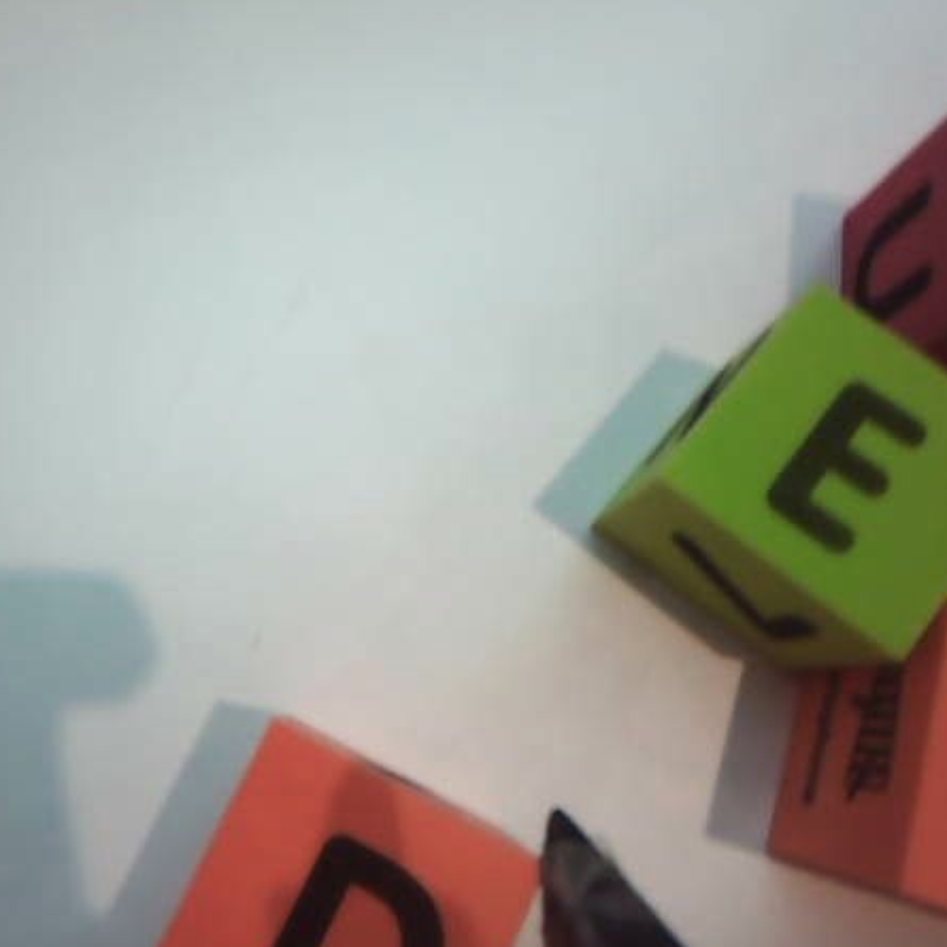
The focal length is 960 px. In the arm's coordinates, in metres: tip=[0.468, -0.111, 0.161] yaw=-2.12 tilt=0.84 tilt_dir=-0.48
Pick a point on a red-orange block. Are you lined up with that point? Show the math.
Red-orange block: at (890, 773)
Where the gripper would land if lowered straight down: (300, 822)
Gap right in the image ~ 0.099 m
Gap up in the image ~ 0.010 m
Image right, in the arm's axes = (cos(yaw), sin(yaw)) = (cos(-2.12), sin(-2.12)) = (-0.522, -0.853)
Image up, in the arm's axes = (-sin(yaw), cos(yaw)) = (0.853, -0.522)
Move = gap right * image right + gap up * image up = 0.099 * (-0.522, -0.853) + 0.010 * (0.853, -0.522) = (-0.043, -0.090) m
New position = tip + move = (0.468, -0.111) + (-0.043, -0.090) = (0.425, -0.201) m
Distance to move = sqrt((-0.043)**2 + (-0.090)**2) = 0.100 m
Lined up (within 0.02 m)? 0.100 >= 0.02, so no
